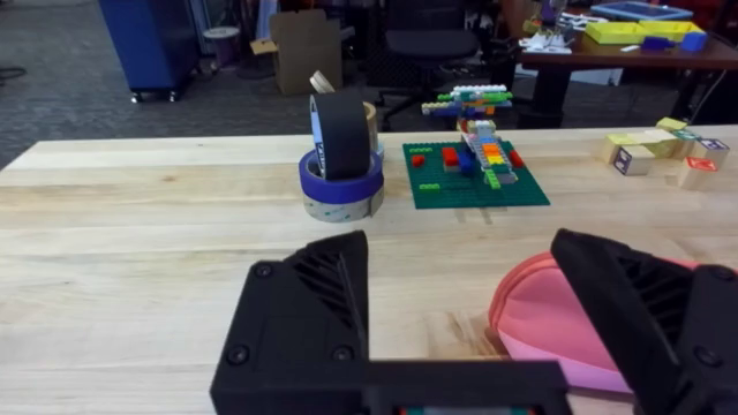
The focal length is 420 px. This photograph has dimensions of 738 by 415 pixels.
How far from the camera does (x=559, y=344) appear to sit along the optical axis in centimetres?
30.3

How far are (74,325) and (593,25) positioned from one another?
64.02 inches

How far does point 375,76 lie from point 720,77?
6.501 feet

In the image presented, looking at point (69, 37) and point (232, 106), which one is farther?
point (69, 37)

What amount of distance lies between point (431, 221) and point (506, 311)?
6.72 inches

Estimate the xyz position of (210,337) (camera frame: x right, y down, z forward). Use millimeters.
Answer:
(-131, 106, 355)

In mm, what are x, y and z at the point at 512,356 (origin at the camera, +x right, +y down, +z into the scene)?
(115, 113, 329)

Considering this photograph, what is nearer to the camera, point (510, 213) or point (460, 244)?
point (460, 244)

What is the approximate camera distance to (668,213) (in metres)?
0.483

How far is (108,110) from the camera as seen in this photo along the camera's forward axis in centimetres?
304.7

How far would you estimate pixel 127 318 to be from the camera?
37.2 centimetres

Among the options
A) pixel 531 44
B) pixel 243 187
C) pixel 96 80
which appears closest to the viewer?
pixel 243 187

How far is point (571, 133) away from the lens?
25.69 inches

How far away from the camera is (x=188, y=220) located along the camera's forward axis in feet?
1.595

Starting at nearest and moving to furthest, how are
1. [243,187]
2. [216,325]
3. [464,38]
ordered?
1. [216,325]
2. [243,187]
3. [464,38]

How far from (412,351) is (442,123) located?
97.04 inches

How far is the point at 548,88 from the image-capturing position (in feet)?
4.809

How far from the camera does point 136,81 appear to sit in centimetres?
307.4

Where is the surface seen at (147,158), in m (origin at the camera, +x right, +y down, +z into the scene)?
(-0.317, -0.077, 0.608)

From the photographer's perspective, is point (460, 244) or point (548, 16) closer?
point (460, 244)

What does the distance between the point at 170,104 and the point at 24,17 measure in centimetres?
420.2

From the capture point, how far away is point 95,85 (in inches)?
135.90

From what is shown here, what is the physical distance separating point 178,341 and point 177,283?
72mm
